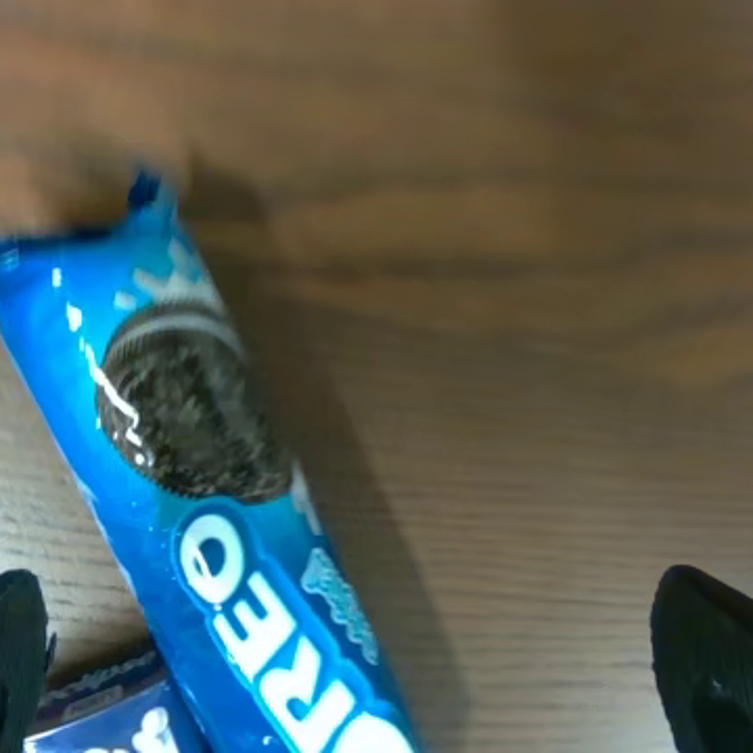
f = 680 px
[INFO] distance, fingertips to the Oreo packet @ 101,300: 73 millimeters.
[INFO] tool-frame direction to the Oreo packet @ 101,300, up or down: Up.
